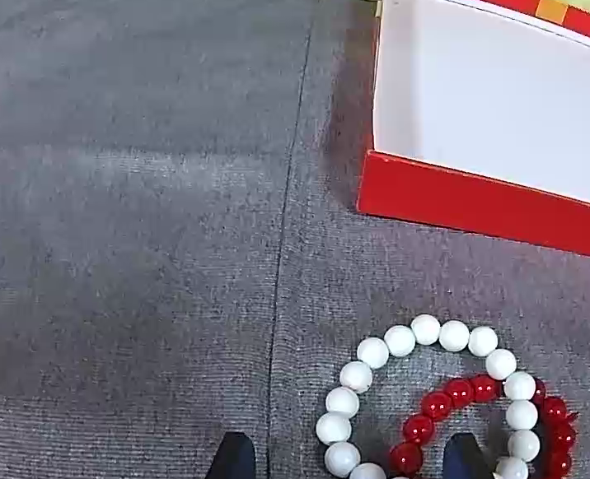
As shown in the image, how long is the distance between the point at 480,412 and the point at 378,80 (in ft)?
0.60

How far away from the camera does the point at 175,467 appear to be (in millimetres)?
130

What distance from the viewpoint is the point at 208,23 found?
0.30 meters

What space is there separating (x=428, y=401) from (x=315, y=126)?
0.14m

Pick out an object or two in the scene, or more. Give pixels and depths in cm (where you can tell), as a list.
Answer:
- red bracelet [556, 434]
- white bead bracelet [432, 410]
- red box [557, 227]: 18.3 cm

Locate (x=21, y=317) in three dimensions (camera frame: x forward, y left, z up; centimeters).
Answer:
(15.9, 9.7, -2.4)

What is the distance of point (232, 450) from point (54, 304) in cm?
9.8

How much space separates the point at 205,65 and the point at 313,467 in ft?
0.71

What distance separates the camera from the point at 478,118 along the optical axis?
247mm

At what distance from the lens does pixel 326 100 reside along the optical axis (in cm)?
25.3

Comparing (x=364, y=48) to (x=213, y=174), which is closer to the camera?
(x=213, y=174)

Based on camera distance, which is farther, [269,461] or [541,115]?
[541,115]

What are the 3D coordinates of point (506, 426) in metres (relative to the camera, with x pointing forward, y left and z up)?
(0.142, -0.067, -0.058)

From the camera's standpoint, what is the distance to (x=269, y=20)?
310mm

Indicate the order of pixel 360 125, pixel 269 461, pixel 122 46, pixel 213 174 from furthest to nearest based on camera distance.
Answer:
pixel 122 46 → pixel 360 125 → pixel 213 174 → pixel 269 461

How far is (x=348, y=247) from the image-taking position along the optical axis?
0.19 metres

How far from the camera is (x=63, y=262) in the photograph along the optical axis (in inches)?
6.91

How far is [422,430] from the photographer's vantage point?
0.448ft
